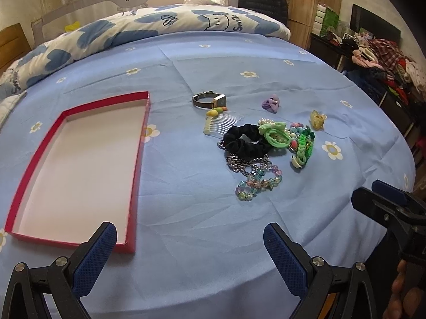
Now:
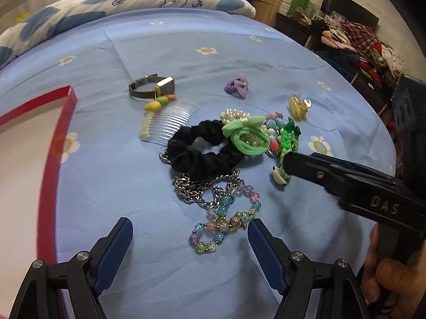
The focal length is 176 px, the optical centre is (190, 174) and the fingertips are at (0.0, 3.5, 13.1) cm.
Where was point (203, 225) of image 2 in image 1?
[244, 182]
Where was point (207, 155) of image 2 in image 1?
[248, 143]
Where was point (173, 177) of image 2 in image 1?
[226, 156]
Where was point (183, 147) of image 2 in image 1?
[234, 138]
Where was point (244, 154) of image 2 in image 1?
[272, 146]
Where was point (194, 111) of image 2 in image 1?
[240, 119]
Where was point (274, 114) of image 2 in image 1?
[297, 124]
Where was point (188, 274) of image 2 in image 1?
[232, 211]
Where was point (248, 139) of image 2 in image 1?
[275, 137]
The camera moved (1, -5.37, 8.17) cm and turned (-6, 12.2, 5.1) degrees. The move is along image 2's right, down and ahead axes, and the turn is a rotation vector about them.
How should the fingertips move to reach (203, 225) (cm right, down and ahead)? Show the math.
Same point in image 1: (244, 182)
Lens distortion: small
With the camera's turn undone = (244, 182) rotated by (6, -12.2, -5.1) degrees = (205, 161)
Disparity in y = 161 - 225 = -64 px
Pixels from centre = 161 - 174 = -13 px
Depth = (focal length · move down - pixels from centre · move ahead) / disparity = (176 · (-5.37) - (-13) · 8.17) / (-64) = (-945.12 - (-106.21)) / (-64) = -838.91 / (-64) = 13.1 cm
Right of the camera = (x - centre x) · depth / focal length = (203 - 190) · 13.1 / 176 = 1.0 cm
Down from the camera = (y - centre y) · depth / focal length = (225 - 174) · 13.1 / 176 = 3.8 cm
From the fingertips = (right, down, depth) - fingertips = (1.0, 3.8, 13.1) - (0.0, 3.5, 13.1) = (1.0, 0.3, 0.0) cm
Between the fingers? yes
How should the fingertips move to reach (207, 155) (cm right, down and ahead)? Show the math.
Same point in image 1: (248, 143)
Lens distortion: too large to triangulate
Estimated depth ≈ 14.6 cm
Right of the camera = (x - centre x) · depth / focal length = (207 - 190) · 14.6 / 176 = 1.4 cm
Down from the camera = (y - centre y) · depth / focal length = (155 - 174) · 14.6 / 176 = -1.6 cm
From the fingertips = (right, down, depth) - fingertips = (1.4, -1.6, 14.6) - (0.0, 3.5, 13.1) = (1.4, -5.1, 1.5) cm
Between the fingers? no
